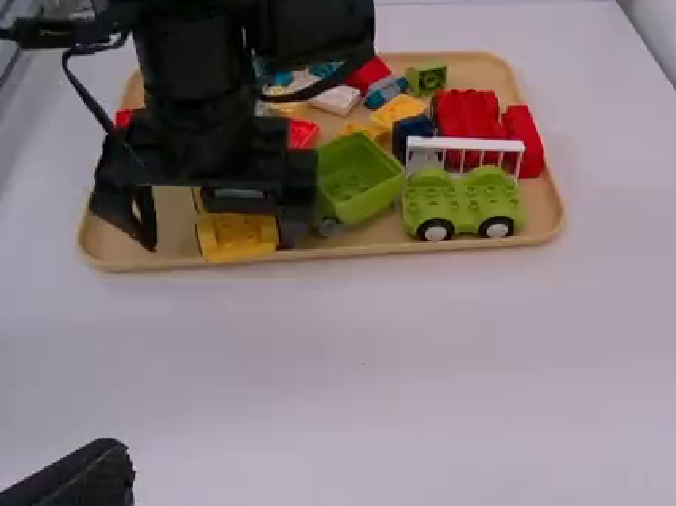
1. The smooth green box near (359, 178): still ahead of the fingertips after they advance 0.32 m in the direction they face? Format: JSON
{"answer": true}
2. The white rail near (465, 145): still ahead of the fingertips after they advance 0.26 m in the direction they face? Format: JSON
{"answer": true}
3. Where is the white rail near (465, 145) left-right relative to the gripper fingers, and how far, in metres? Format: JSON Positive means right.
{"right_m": 0.029}
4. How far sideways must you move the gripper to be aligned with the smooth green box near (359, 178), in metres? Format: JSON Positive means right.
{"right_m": -0.057}
